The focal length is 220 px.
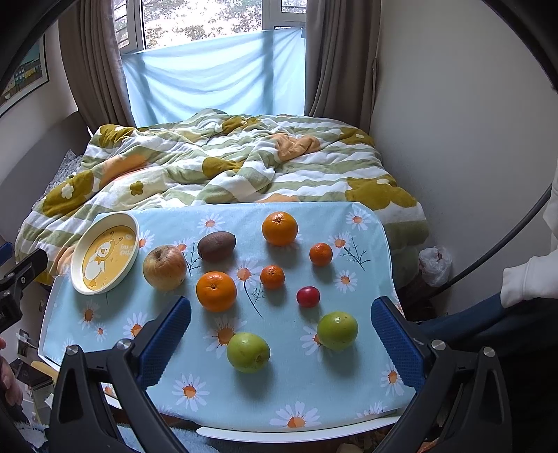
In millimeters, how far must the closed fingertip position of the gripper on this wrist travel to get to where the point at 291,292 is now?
197

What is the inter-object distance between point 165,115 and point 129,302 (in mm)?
1569

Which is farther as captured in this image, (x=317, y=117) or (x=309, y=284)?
(x=317, y=117)

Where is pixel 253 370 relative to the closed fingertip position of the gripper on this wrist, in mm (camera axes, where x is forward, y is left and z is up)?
(94, 32, -124)

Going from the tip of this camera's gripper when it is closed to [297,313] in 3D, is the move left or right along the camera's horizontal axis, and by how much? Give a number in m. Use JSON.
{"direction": "right", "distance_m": 0.025}

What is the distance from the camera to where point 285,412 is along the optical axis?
0.684 ft

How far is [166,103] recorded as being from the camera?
1205mm

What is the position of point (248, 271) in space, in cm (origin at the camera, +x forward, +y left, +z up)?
(34.1, 5.0, -5.5)

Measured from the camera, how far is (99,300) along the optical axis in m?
0.289

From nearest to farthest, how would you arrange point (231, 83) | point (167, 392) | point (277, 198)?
1. point (167, 392)
2. point (277, 198)
3. point (231, 83)

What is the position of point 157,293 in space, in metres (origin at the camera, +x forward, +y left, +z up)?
(0.311, 0.205, -0.093)

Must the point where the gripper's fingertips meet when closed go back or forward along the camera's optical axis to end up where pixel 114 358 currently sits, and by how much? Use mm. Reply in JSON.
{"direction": "back", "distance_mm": 77}

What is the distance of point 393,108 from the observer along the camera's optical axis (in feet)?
2.838

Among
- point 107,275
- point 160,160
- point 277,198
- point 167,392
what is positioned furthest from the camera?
point 160,160

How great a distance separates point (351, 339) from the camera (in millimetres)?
237

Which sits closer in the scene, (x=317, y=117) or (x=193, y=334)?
(x=193, y=334)

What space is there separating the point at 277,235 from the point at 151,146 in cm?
87.6

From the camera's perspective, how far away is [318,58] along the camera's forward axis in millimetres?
947

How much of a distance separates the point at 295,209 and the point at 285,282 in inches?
6.31

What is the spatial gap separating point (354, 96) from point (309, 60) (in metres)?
0.374

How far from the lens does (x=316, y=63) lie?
0.981m

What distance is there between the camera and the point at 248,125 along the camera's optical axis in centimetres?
102.9

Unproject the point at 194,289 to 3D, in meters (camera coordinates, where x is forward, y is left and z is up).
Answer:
(0.319, 0.136, -0.082)

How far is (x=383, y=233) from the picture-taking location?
1.180 ft

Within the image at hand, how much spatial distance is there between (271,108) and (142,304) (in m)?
1.507

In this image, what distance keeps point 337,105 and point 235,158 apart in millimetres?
859

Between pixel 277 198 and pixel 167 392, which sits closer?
pixel 167 392
